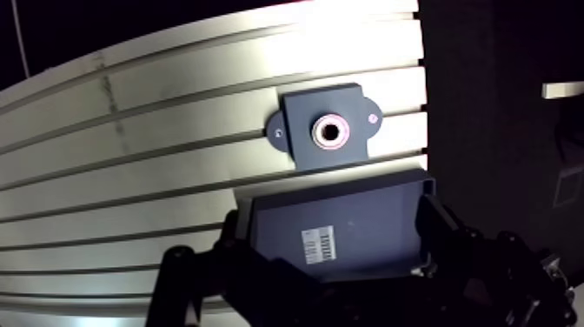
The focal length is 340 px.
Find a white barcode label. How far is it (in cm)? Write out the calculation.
Pixel: (320, 245)
Opposite edges: (304, 247), (334, 242)
Apparent size = √((334 - 304)² + (247 - 242)²) = 30 px
True size ≈ 3.6 cm
Distance from the camera = focal length · true size / apparent size = 340 · 3.6 / 30 = 40.8 cm
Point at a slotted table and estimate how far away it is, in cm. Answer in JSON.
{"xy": [130, 130], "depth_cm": 33.0}
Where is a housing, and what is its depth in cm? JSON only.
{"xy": [300, 148], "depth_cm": 31.8}
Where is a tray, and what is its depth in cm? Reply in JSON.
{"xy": [374, 213], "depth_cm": 37.2}
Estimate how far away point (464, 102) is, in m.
1.285
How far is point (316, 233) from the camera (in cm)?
37.9
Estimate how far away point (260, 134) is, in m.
0.343
